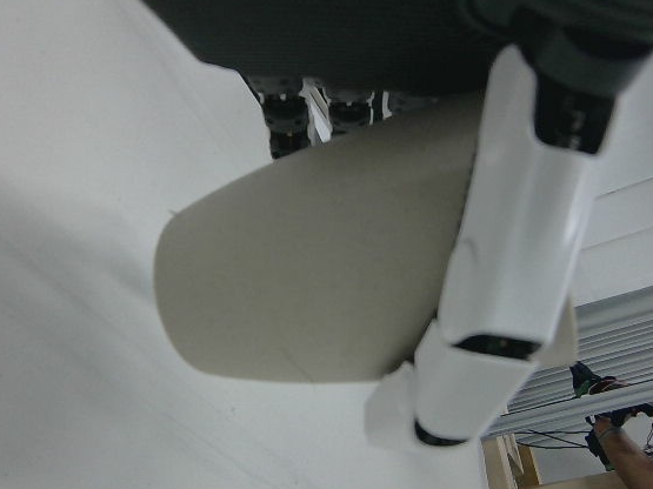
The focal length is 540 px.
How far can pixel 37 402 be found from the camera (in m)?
0.247

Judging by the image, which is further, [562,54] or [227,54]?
[227,54]

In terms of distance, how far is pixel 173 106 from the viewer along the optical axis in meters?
0.443

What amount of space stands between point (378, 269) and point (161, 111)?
0.356m

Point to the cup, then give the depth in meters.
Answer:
[324,268], 0.119 meters

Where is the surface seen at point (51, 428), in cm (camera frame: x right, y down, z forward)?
(-12.2, 8.2, 24.9)

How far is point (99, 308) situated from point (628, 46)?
284 millimetres

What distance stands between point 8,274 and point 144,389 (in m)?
0.097

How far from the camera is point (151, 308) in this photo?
1.093ft

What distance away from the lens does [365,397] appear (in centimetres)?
62.8

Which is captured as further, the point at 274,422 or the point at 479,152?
the point at 274,422

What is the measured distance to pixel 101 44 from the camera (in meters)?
0.379

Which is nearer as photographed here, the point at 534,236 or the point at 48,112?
the point at 534,236

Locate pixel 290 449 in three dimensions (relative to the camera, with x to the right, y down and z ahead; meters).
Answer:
(-0.028, 0.161, 0.433)

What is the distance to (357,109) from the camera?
180mm

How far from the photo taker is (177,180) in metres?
0.411

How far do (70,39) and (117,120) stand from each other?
56 mm

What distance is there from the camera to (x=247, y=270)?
0.424ft
